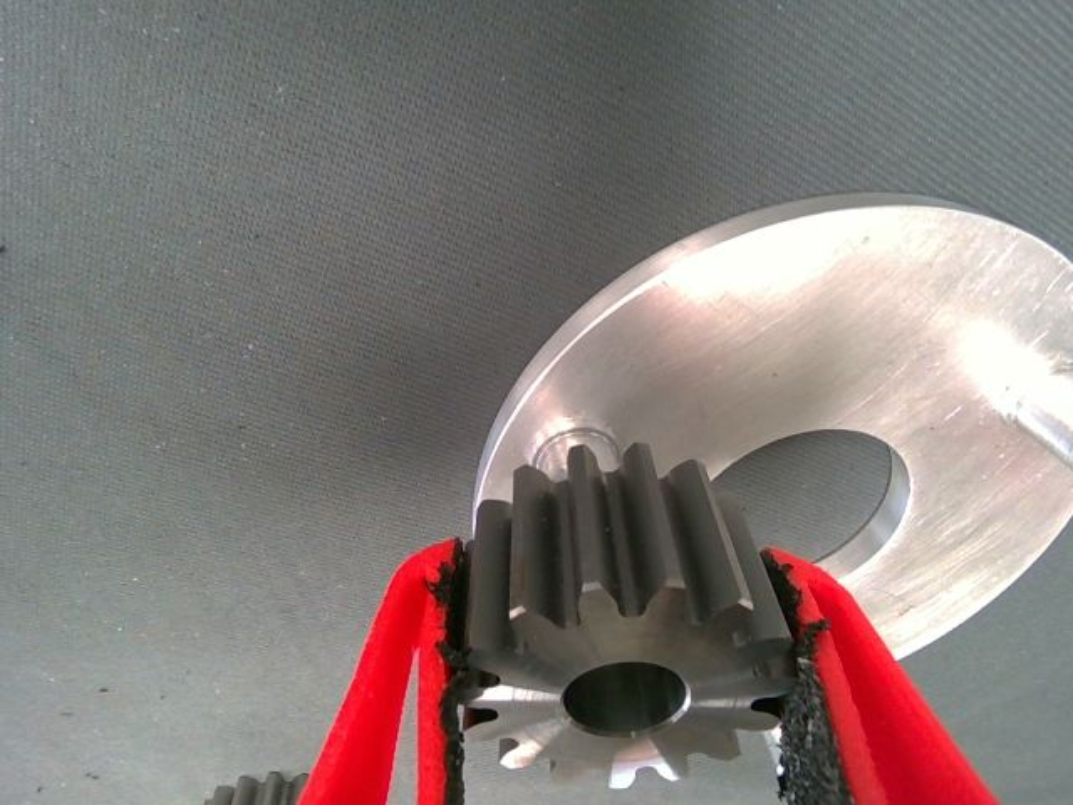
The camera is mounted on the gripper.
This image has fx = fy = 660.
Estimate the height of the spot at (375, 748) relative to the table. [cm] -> 6.3cm
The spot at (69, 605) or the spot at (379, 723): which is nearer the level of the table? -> the spot at (69, 605)
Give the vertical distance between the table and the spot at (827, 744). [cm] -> 6.6cm
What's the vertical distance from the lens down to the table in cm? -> 9.8cm
